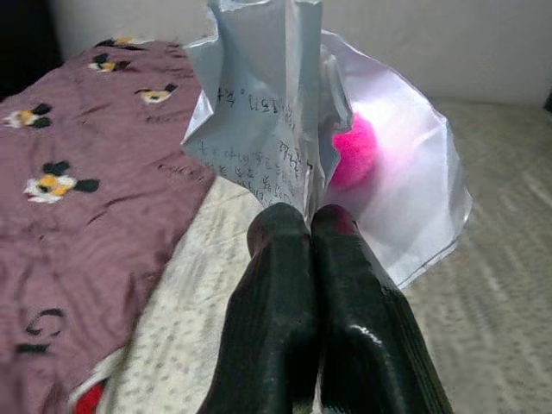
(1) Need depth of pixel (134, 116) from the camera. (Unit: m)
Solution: 0.907
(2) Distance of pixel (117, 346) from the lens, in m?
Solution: 0.412
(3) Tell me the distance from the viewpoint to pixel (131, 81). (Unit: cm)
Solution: 106.5
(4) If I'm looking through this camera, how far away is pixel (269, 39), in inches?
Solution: 4.2
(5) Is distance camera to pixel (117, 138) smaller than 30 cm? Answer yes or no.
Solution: No.
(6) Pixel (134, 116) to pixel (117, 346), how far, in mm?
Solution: 658
